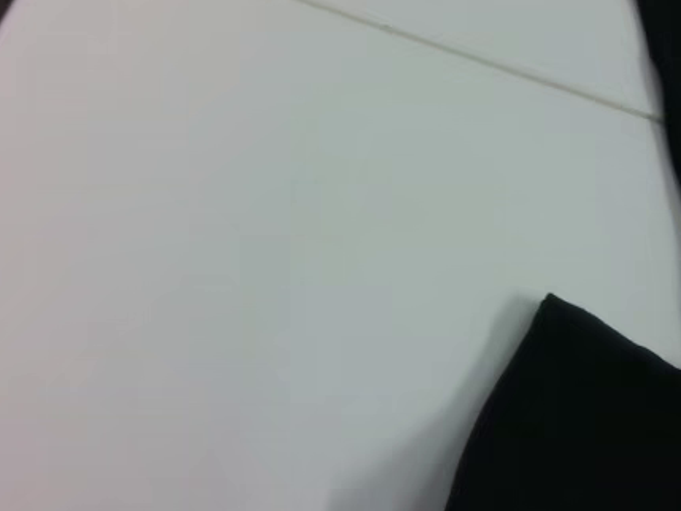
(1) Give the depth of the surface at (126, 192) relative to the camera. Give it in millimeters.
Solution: About 270 mm
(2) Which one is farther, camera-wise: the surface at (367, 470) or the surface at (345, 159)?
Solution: The surface at (345, 159)
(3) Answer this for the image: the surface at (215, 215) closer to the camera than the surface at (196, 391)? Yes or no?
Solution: No
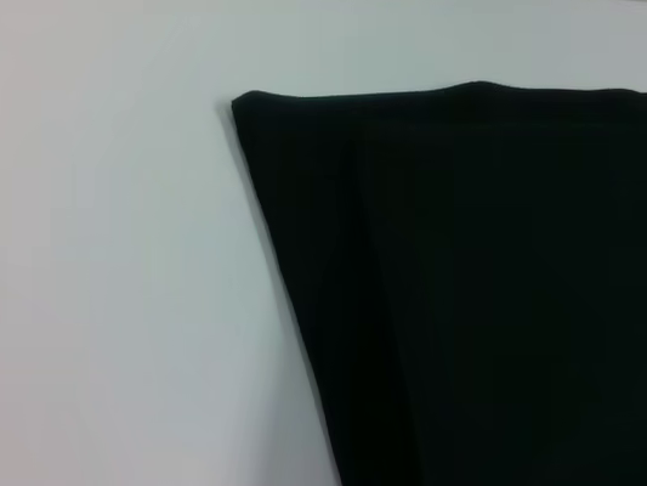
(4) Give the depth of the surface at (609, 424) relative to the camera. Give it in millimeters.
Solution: About 250 mm
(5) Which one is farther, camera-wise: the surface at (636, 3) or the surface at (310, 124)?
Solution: The surface at (636, 3)
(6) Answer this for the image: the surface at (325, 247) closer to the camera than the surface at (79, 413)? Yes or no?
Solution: No
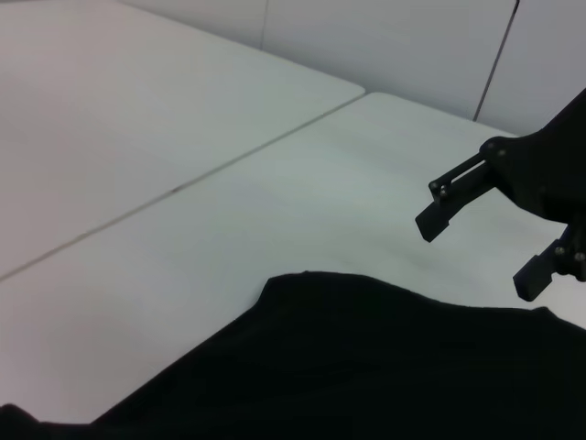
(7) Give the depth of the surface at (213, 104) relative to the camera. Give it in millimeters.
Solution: About 692 mm
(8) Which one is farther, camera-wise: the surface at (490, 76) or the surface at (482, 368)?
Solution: The surface at (490, 76)
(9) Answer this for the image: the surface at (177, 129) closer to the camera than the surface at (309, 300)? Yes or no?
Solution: No
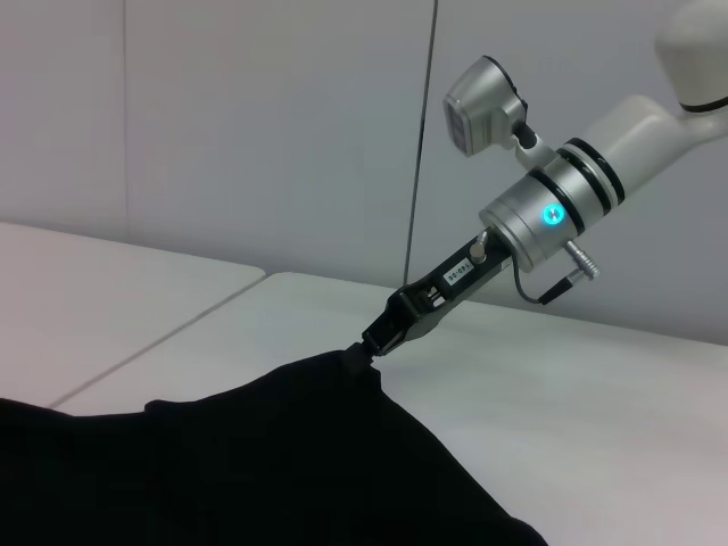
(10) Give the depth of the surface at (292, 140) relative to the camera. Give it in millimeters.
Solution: About 810 mm
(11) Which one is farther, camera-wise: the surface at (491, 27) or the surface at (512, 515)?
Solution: The surface at (491, 27)
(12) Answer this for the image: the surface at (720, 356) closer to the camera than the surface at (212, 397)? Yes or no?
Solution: No
